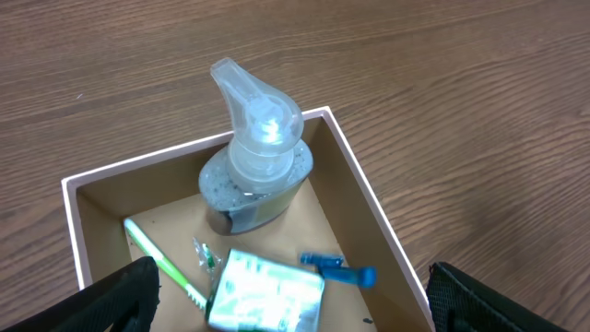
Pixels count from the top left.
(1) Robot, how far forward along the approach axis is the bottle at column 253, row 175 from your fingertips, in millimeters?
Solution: 84 millimeters
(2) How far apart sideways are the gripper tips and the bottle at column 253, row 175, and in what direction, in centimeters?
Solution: 2.4 centimeters to the left
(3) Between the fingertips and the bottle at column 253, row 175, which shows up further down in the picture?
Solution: the fingertips
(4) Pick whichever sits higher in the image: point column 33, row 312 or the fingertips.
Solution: the fingertips
